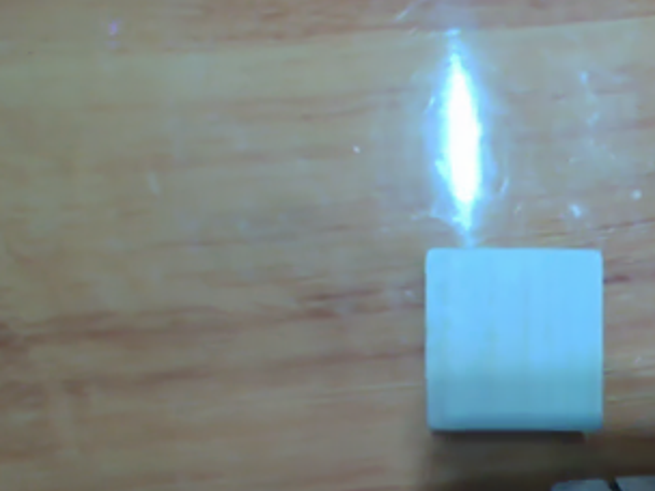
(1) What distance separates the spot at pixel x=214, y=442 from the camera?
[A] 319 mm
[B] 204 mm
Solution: [A] 319 mm
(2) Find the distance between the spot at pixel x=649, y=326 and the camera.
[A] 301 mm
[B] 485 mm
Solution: [A] 301 mm
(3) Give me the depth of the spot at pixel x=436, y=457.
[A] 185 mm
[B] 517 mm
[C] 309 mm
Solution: [C] 309 mm
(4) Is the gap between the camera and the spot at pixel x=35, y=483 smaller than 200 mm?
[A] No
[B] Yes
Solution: [A] No
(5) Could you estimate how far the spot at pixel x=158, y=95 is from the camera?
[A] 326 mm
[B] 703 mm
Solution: [A] 326 mm
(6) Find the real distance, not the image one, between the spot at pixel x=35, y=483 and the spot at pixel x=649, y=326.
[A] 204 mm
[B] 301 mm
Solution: [A] 204 mm
